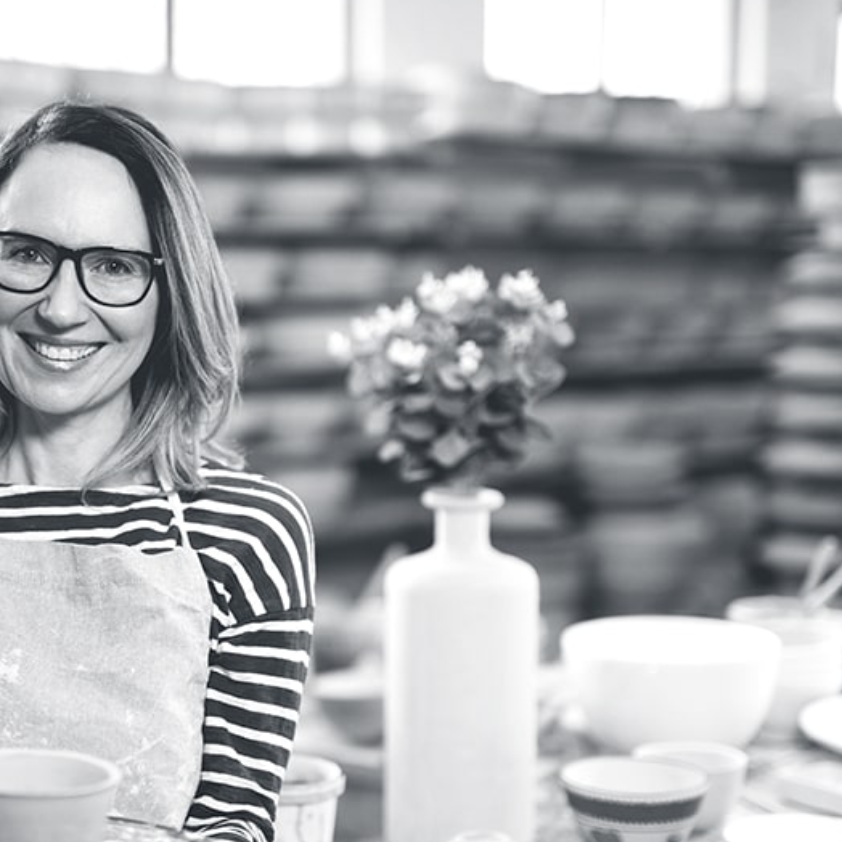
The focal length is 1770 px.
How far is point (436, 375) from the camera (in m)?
2.090
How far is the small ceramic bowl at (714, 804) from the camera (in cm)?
210.0
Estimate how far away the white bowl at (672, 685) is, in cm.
225.6
